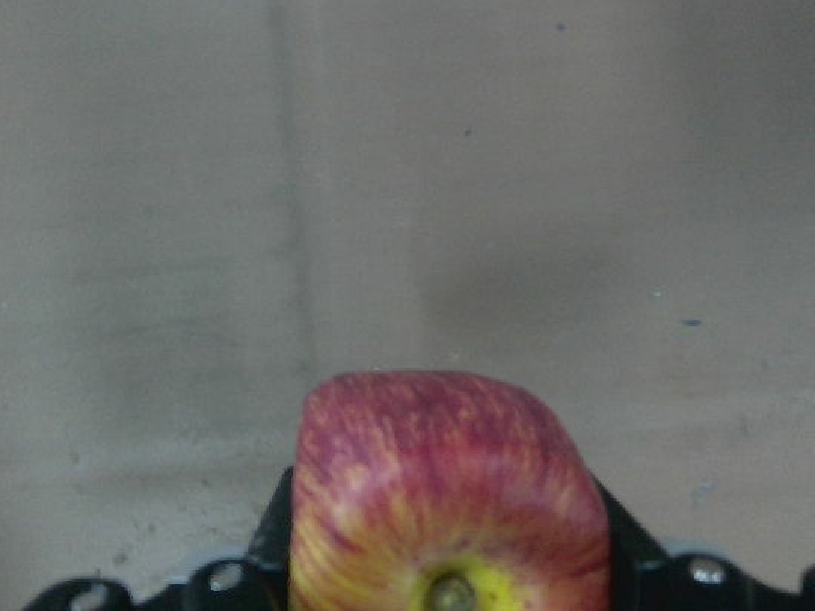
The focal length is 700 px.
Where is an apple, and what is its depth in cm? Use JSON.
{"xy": [445, 494], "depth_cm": 11.4}
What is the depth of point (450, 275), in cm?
23.8
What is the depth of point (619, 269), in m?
0.238
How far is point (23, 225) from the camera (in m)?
0.239
